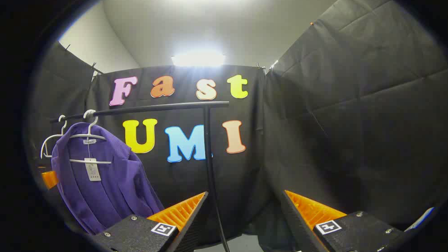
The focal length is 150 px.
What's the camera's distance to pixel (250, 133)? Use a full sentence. From where the picture was taken, pixel (250, 133) is about 1.29 m away.
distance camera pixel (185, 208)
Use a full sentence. From the lens, pixel (185, 208) is about 0.11 m away.
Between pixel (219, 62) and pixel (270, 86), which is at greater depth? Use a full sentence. Of pixel (219, 62) and pixel (270, 86), the one with the larger depth is pixel (219, 62).
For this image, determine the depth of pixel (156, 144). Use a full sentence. The camera sees pixel (156, 144) at a depth of 1.12 m.
